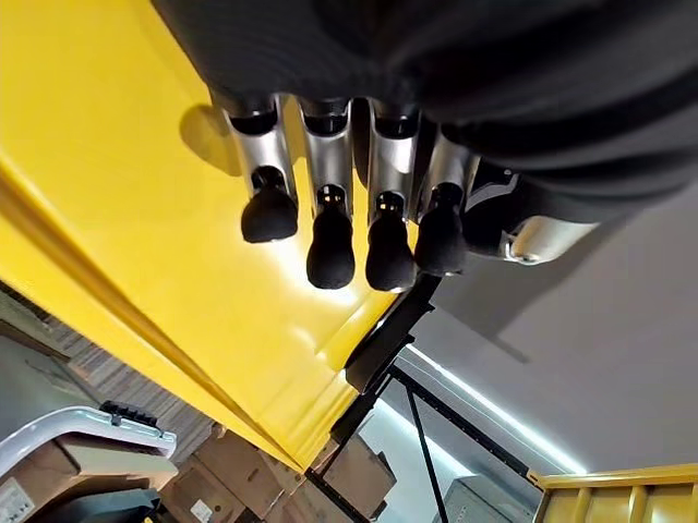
> From where this photo was taken, how far away is the spot at pixel column 676, row 125? Reply in plain English.
The z-distance from the camera to the spot at pixel column 676, row 125 is 56mm.
> From where this photo was taken, how far away is the spot at pixel column 123, row 119? Reply in plain English.
The z-distance from the camera to the spot at pixel column 123, row 119 is 96mm.
> From where this photo was taken, how far away is the spot at pixel column 104, row 416? Reply in plain English.
The z-distance from the camera to the spot at pixel column 104, row 416 is 529mm.
> From where this photo was taken, how far away is the spot at pixel column 23, row 104? Reply in plain English.
The z-distance from the camera to the spot at pixel column 23, row 104 is 77mm.
